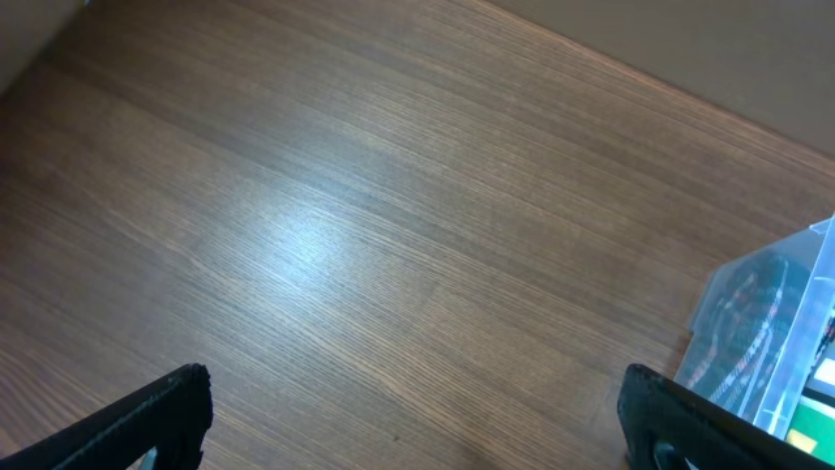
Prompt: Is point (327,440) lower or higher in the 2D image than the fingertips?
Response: Lower

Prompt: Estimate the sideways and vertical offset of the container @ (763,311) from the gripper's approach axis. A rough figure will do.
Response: 221 mm right, then 89 mm down

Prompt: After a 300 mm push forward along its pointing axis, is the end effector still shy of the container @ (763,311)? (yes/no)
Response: No

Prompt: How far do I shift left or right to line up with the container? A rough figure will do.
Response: 221 mm right

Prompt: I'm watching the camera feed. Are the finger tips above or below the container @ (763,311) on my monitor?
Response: Below

